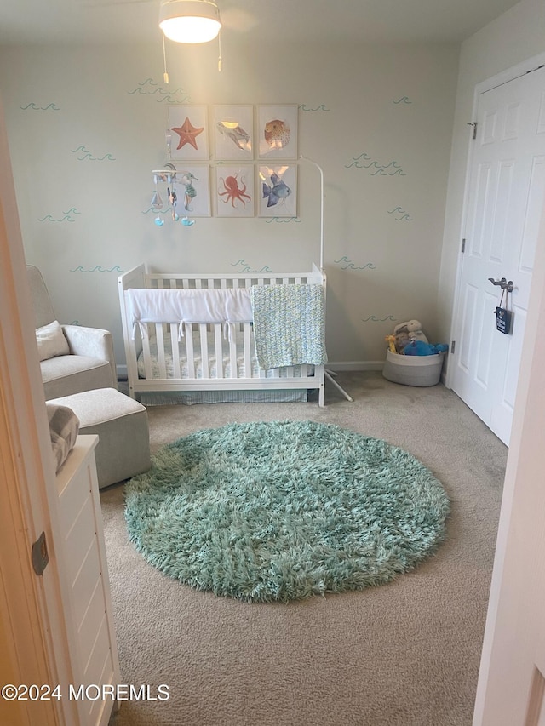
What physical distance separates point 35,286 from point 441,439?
8.67ft

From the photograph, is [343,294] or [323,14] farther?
[343,294]

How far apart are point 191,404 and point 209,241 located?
1268mm

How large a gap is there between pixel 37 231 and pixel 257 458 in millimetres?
2464

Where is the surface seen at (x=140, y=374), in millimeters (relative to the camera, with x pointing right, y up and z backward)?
(-888, -74, -3498)

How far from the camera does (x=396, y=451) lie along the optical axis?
2807 mm

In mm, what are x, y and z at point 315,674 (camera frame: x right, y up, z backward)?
(128, -928, -1554)

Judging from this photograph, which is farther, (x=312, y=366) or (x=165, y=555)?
(x=312, y=366)

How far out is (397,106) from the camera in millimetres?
3689

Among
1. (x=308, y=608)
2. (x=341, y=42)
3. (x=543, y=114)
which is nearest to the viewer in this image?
(x=308, y=608)

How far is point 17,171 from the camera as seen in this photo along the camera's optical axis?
371 centimetres

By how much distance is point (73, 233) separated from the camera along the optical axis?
3854mm

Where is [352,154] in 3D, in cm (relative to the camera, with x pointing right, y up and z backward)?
(58, 151, -378)

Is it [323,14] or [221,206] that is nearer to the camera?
[323,14]

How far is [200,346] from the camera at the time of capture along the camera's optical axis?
3.57m

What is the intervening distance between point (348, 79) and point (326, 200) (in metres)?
0.82

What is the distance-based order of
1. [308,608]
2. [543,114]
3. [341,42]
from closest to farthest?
[308,608]
[543,114]
[341,42]

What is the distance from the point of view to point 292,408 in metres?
3.47

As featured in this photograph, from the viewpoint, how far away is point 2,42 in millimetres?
3420

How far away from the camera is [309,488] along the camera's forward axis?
244 cm

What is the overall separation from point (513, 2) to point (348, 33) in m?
0.99

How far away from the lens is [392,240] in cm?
396

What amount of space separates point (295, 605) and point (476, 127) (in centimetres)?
303
